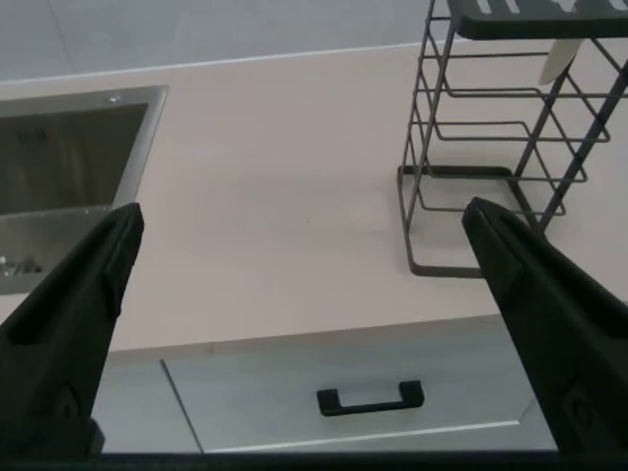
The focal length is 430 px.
**Question:** i need the depth for the spot at 199,279
I need it in centimetres. A rough figure will do.
**Answer:** about 37 cm

**Question:** i need the depth for the spot at 148,175
I need it in centimetres. A rough figure will do.
**Answer:** about 48 cm

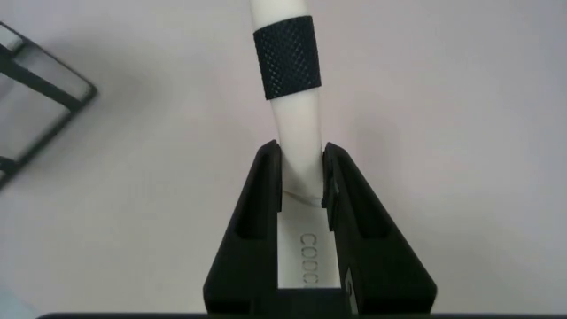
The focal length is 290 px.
**Question:** i need the depth for the white shaft located at 285,124
I need it in centimetres. A rough figure will do.
**Answer:** about 11 cm

**Question:** i need the depth for the spot at 558,49
I need it in centimetres. A rough figure will do.
**Answer:** about 25 cm

